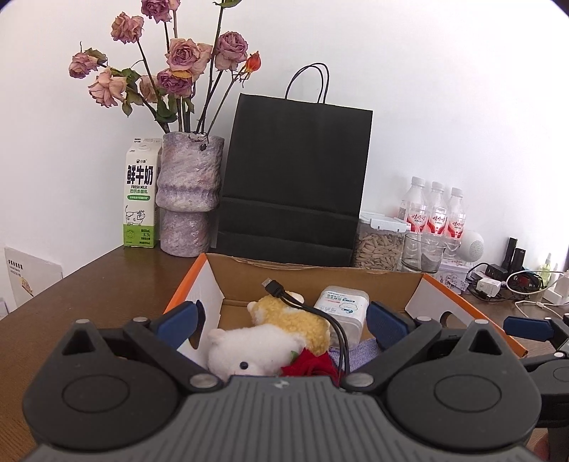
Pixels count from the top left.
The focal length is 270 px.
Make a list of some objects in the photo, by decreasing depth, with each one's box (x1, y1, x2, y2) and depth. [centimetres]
clear water bottle: [445, 188, 466, 256], 54.3 cm
clear water bottle: [423, 182, 448, 236], 54.2 cm
white round speaker: [456, 230, 484, 262], 54.1 cm
clear water bottle: [398, 177, 428, 233], 53.6 cm
milk carton: [123, 138, 162, 247], 49.7 cm
white plastic container: [352, 211, 410, 270], 49.4 cm
cardboard box: [434, 258, 474, 295], 47.6 cm
black paper bag: [216, 94, 372, 266], 47.1 cm
marbled stone vase: [156, 132, 224, 257], 45.4 cm
cardboard box: [165, 254, 527, 367], 34.5 cm
white plastic container: [314, 286, 369, 349], 29.6 cm
yellow plush toy: [247, 292, 330, 356], 23.0 cm
white plush toy: [208, 324, 305, 381], 20.4 cm
red fabric rose: [282, 348, 339, 385], 20.3 cm

